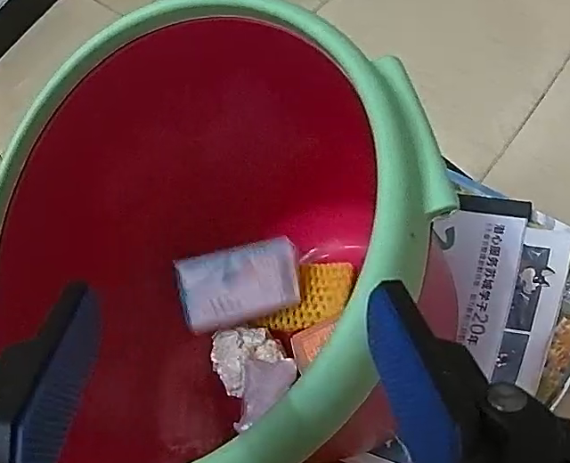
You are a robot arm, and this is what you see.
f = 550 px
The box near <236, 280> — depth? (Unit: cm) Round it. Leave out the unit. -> 42
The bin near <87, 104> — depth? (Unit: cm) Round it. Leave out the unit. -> 30
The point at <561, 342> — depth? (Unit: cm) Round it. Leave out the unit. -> 35
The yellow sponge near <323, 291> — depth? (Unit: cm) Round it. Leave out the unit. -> 43
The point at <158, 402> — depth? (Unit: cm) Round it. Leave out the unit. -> 37
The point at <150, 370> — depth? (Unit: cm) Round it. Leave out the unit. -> 38
